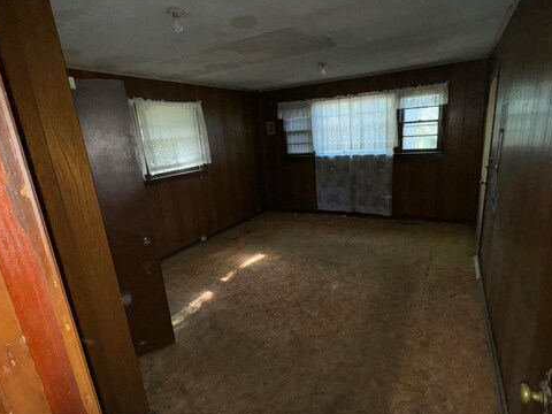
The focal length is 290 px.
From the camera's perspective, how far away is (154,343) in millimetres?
2175

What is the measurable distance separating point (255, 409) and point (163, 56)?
294 centimetres

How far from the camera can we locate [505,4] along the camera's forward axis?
1803 mm

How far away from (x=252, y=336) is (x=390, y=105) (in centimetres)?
360

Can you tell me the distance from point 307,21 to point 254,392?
8.15 ft

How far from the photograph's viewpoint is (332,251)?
3581mm

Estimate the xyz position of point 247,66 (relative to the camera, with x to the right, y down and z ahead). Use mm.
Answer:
(-300, -1595, 3315)

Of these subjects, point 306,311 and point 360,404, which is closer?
point 360,404

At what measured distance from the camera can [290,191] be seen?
5447 millimetres

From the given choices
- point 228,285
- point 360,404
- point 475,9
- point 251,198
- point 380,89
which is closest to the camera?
point 360,404

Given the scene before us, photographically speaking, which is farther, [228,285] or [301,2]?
[228,285]

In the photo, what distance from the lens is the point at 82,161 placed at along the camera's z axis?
1.29m

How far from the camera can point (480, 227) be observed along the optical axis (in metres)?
2.96

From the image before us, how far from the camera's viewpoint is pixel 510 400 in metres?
1.31

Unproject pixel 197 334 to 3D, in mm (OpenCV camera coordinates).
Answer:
(-608, 1006, 2328)

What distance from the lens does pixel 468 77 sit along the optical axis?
11.6ft

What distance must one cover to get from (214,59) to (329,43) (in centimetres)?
115

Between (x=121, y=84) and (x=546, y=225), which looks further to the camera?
(x=121, y=84)

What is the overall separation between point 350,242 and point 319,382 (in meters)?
2.30

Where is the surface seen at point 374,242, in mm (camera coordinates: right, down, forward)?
(1328, 470, 3734)

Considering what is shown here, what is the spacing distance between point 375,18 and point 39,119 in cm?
210

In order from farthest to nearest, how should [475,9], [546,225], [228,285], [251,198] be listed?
1. [251,198]
2. [228,285]
3. [475,9]
4. [546,225]

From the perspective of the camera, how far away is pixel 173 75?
11.8ft
